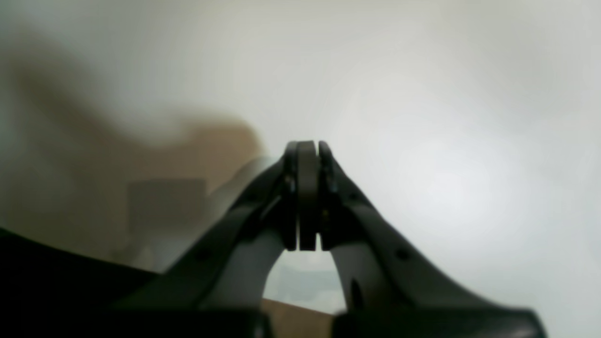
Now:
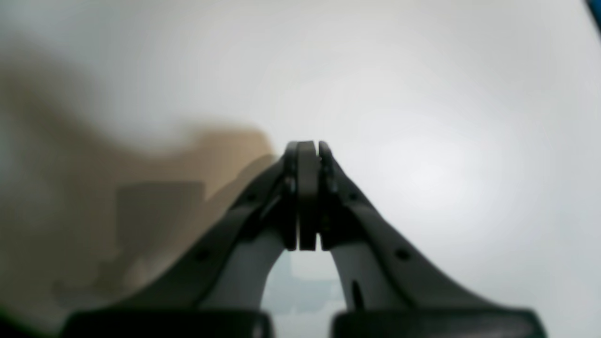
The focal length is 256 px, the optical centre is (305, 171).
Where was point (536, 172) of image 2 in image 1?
out of view
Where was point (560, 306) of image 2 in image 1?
out of view
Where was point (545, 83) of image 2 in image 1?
out of view
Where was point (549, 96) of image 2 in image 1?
out of view
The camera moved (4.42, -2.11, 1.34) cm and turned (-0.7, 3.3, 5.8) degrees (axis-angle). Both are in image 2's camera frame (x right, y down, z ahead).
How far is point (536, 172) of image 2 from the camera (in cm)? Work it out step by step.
Same point in image 1: out of view, so can't triangulate
Depth ≈ 16.4 cm
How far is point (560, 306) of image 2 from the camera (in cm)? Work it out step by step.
Same point in image 1: out of view, so can't triangulate
Depth ≈ 17.8 cm
